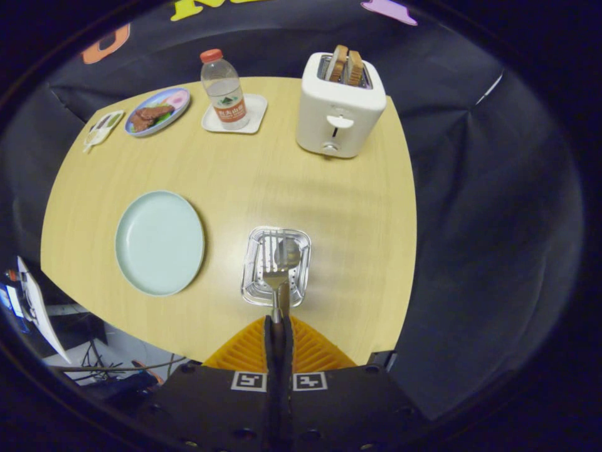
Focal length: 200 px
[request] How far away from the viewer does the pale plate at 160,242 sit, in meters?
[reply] Approximately 0.307 meters.
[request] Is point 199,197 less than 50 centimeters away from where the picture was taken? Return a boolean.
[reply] true
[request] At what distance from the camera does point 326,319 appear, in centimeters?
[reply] Point 326,319 sits about 32.3 centimeters away.
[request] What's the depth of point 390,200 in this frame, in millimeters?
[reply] Roughly 377 millimeters from the viewpoint.
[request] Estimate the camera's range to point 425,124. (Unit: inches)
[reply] About 22.1 inches from the camera.
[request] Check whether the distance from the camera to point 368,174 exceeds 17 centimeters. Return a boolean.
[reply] true
